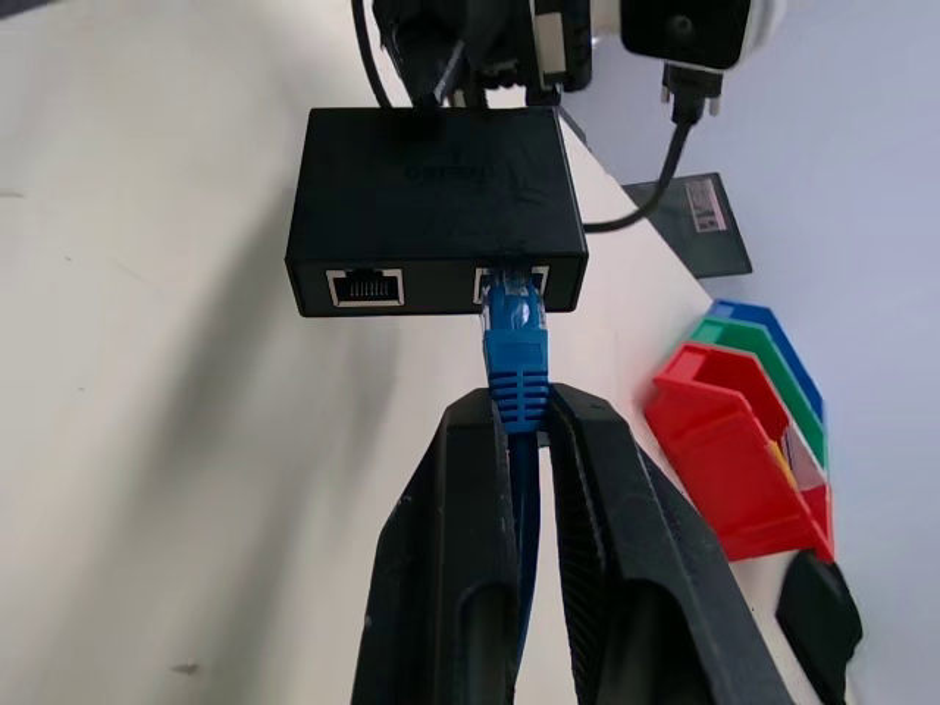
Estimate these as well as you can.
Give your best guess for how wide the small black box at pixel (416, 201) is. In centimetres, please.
7 centimetres

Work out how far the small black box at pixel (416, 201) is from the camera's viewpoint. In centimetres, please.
14 centimetres

